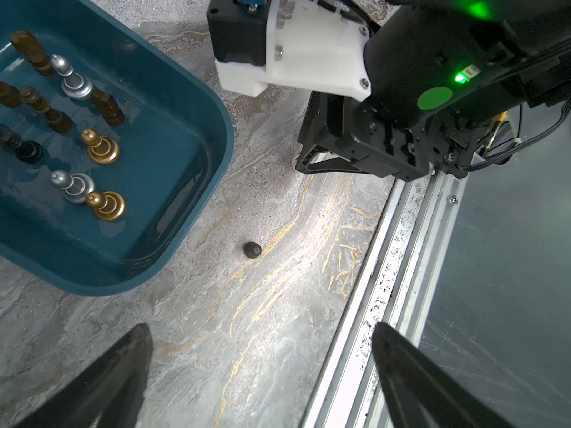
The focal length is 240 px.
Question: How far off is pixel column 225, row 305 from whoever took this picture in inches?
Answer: It's 8.8 inches away.

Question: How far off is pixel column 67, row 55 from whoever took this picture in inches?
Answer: It's 8.0 inches away.

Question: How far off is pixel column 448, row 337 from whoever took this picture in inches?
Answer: It's 11.3 inches away.

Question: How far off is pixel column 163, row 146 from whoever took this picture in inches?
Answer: It's 8.7 inches away.

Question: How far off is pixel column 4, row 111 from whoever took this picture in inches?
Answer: It's 7.2 inches away.

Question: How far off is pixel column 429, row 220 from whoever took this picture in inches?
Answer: It's 12.0 inches away.

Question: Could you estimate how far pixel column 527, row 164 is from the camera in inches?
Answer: 14.6 inches from the camera.

